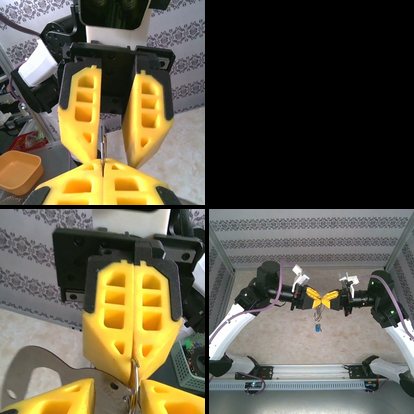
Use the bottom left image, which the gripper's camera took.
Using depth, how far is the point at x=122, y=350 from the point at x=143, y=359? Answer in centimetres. Around 1.0 centimetres, point to point.
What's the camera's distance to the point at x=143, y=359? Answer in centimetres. Close to 9.3 centimetres.
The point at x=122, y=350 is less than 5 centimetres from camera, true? no
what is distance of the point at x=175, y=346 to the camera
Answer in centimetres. It's roughly 82.6 centimetres from the lens.
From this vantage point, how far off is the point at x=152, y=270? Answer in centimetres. 11.7 centimetres from the camera.
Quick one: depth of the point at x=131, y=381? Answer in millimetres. Around 95 millimetres.
